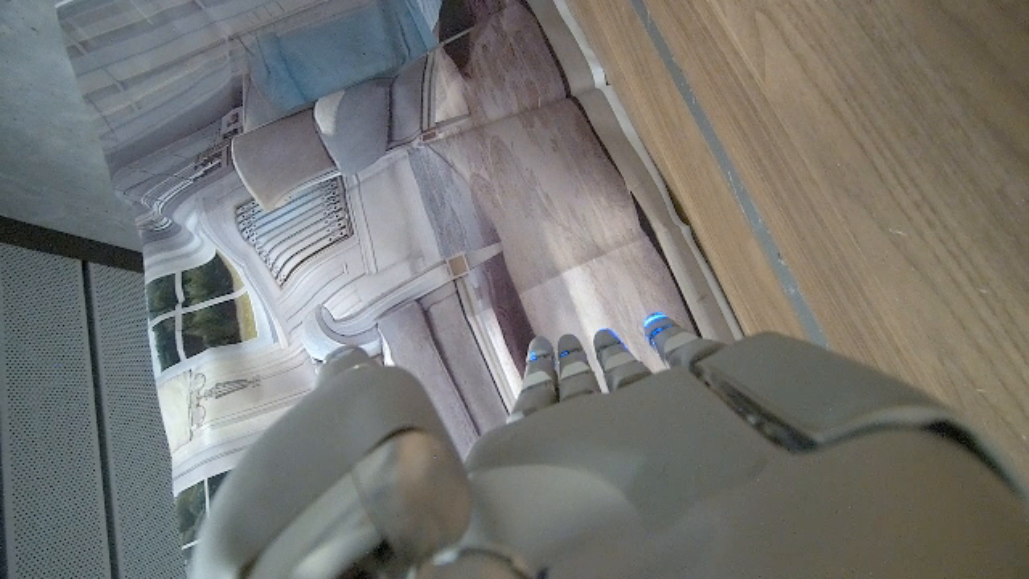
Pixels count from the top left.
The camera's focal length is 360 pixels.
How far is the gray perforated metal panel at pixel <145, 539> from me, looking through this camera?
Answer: 39.9 inches.
